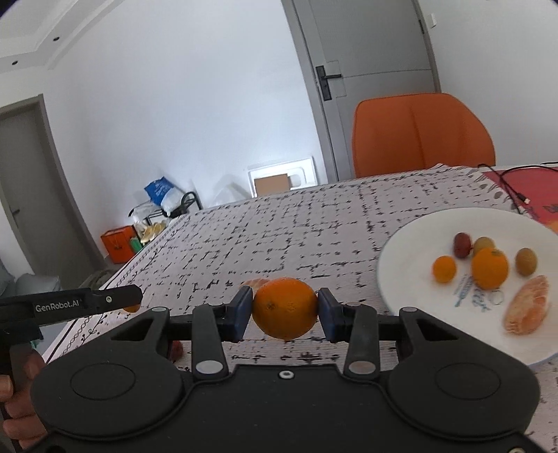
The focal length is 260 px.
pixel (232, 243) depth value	40.1 centimeters
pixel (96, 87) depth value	158.2 centimeters
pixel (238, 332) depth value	9.5 centimeters
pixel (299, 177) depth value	174.5 centimeters
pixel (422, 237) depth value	24.4 centimeters
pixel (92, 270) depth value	216.6 centimeters
